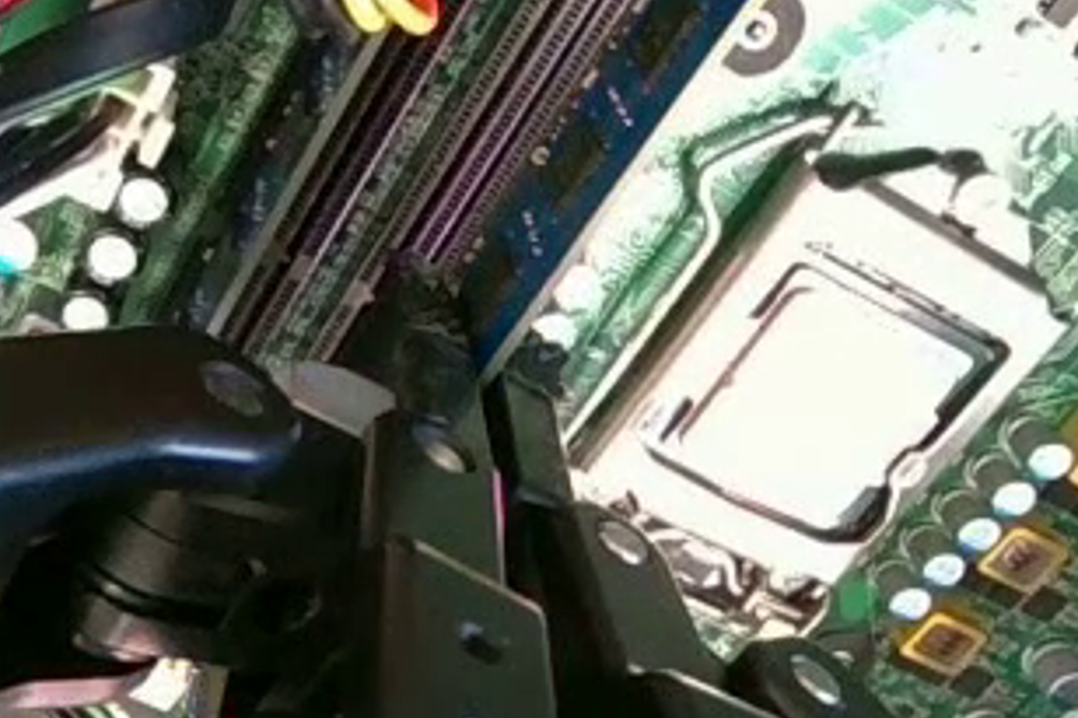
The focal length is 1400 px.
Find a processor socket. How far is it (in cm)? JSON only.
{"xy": [855, 341], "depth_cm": 18.5}
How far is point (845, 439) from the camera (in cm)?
19.3
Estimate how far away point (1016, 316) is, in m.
0.183
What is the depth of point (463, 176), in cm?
17.2
